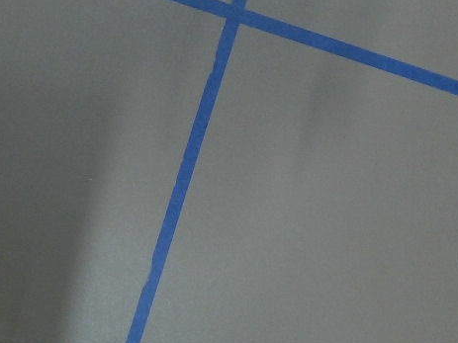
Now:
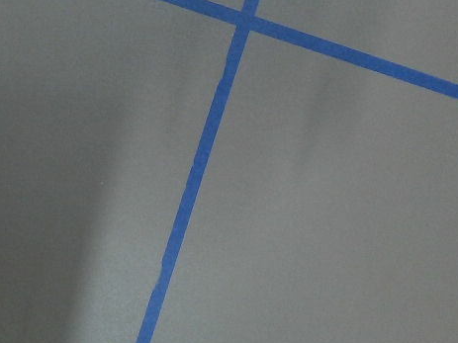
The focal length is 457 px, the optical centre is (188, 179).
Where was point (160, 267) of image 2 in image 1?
[151, 264]
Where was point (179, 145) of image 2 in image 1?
[169, 141]
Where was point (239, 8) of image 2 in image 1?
[229, 1]
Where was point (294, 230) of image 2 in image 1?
[286, 226]
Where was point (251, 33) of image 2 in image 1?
[241, 26]
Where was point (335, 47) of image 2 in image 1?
[327, 41]
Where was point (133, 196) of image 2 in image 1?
[122, 192]
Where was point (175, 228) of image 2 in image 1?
[165, 225]
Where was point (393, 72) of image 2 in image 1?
[385, 66]
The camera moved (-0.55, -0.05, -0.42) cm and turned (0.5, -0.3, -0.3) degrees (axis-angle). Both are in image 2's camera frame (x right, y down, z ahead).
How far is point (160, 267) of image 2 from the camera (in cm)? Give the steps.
In image 1: (151, 264)
Lens distortion: small
Without the rotation = (151, 264) rotated by (-0.5, 0.3, 0.3) degrees = (153, 268)
Shift in x = 153 - 160 = -7 px, too small to triangulate
Estimated depth: about 33.7 cm
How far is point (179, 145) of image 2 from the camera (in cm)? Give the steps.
In image 1: (169, 141)
Lens distortion: small
Without the rotation = (169, 141) rotated by (-0.5, 0.3, 0.3) degrees = (172, 145)
Shift in x = 172 - 179 = -7 px, too small to triangulate
Estimated depth: about 33.0 cm
